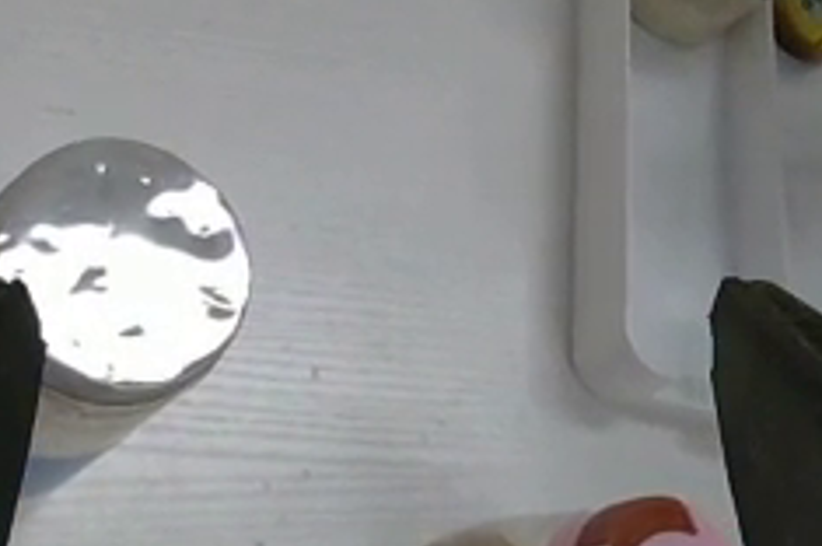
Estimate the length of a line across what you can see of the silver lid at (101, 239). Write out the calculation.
Actual size ≈ 5.6 cm
Edges: (47, 158), (194, 379)
Apparent size = sqrt((194 - 47)^2 + (379 - 158)^2) = 265 px
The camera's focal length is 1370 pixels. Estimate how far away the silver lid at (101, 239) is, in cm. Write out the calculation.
Depth = focal length * actual size / apparent size = 1370 * 5.6 / 265 = 29.0 cm
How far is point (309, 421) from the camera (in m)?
0.455
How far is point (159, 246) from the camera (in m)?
0.294
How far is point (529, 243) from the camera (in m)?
0.528
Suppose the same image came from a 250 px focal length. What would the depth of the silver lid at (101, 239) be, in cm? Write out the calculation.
Depth = focal length * actual size / apparent size = 250 * 5.6 / 265 = 5.3 cm
